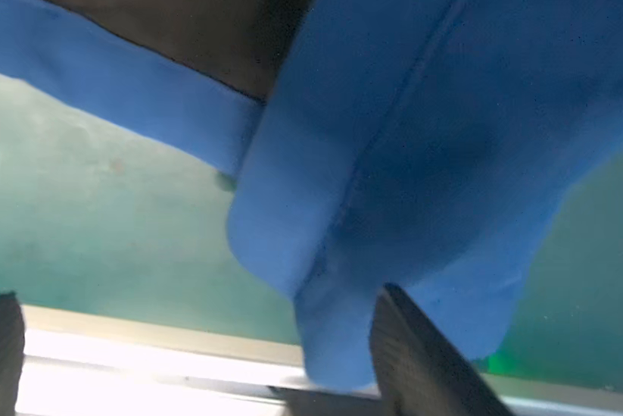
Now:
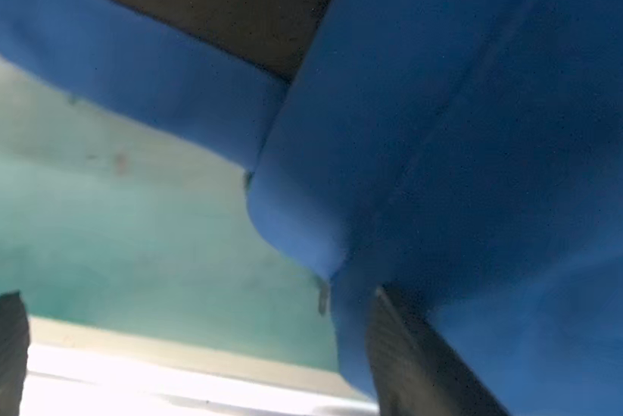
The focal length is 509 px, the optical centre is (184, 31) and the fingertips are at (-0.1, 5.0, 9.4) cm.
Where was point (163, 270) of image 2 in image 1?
[150, 258]
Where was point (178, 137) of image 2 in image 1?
[163, 144]
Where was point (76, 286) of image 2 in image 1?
[79, 274]
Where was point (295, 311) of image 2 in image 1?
[260, 290]
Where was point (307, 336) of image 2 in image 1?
[270, 311]
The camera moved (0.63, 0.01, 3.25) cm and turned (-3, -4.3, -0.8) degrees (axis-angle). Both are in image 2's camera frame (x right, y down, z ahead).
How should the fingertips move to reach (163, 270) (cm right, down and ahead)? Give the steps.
Match in image 1: (150, 258)
Lens distortion: small
Corrected for the turn = (150, 258) rotated by (3, 4.3, 0.8) degrees = (186, 226)
Shift in y = 226 - 270 = -44 px
Pixels from centre = 226 - 31 = 195 px
Depth = (focal length · move down - pixels from centre · move ahead) / shift = (509 · 0.01 - 195 · 3.25) / (-44) = (5.09 - 633.75) / (-44) = -628.66 / (-44) = 14.3 cm
Right of the camera ≈ -0.6 cm
Down from the camera ≈ 6.3 cm
Offset = (right, down, depth) - fingertips = (-0.6, 6.3, 14.3) - (-0.1, 5.0, 9.4) = (-0.5, 1.3, 4.9) cm
Between the fingers? no
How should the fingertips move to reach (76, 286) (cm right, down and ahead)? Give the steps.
Match in image 1: (79, 274)
Lens distortion: small
Corrected for the turn = (79, 274) rotated by (3, 4.3, 0.8) degrees = (117, 238)
Shift in y = 238 - 286 = -48 px
Pixels from centre = 238 - 31 = 207 px
Depth = (focal length · move down - pixels from centre · move ahead) / shift = (509 · 0.01 - 207 · 3.25) / (-48) = (5.09 - 672.75) / (-48) = -667.66 / (-48) = 13.9 cm
Right of the camera ≈ -3.0 cm
Down from the camera ≈ 6.5 cm
Offset = (right, down, depth) - fingertips = (-3.0, 6.5, 13.9) - (-0.1, 5.0, 9.4) = (-2.9, 1.5, 4.5) cm
Between the fingers? no
